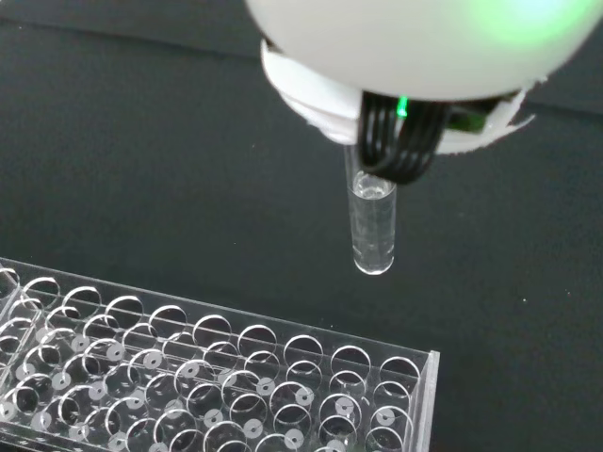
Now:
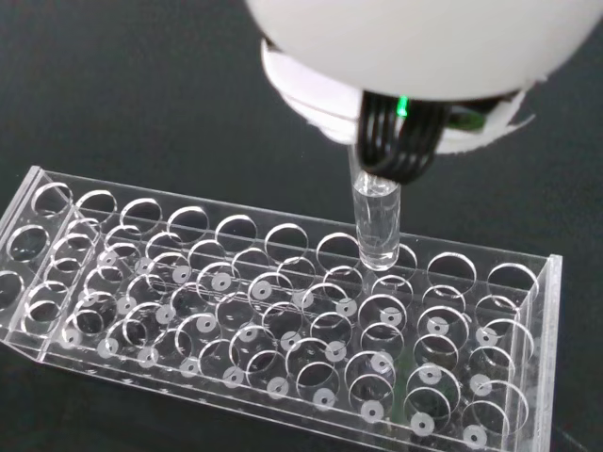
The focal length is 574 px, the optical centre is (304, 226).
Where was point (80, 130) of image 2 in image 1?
[30, 212]
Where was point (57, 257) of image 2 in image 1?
[1, 335]
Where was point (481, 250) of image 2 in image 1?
[376, 345]
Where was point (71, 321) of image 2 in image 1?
[9, 397]
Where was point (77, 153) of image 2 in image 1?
[25, 234]
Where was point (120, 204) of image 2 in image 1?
[63, 291]
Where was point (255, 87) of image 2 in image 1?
[197, 181]
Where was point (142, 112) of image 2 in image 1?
[90, 198]
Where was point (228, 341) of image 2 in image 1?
[154, 420]
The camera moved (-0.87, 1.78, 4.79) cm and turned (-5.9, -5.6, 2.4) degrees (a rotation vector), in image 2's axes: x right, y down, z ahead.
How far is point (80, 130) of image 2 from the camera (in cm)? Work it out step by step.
Match in image 1: (30, 212)
Lens distortion: small
Corrected for the turn = (30, 212) rotated by (5.9, 5.6, -2.4) degrees = (93, 164)
Parallax in y = 164 - 130 = 34 px
Pixels from centre = 164 - 226 = -62 px
Depth = (focal length · move down - pixels from centre · move ahead) / parallax = (574 · 1.78 - (-62) · 4.79) / 34 = (1021.72 - (-296.98)) / 34 = 1318.7 / 34 = 38.8 cm
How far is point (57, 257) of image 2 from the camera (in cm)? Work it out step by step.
Match in image 1: (1, 335)
Lens distortion: small
Corrected for the turn = (1, 335) rotated by (5.9, 5.6, -2.4) degrees = (76, 282)
Parallax in y = 282 - 257 = 25 px
Pixels from centre = 282 - 226 = 56 px
Depth = (focal length · move down - pixels from centre · move ahead) / parallax = (574 · 1.78 - 56 · 4.79) / 25 = (1021.72 - 268.24) / 25 = 753.48 / 25 = 30.1 cm
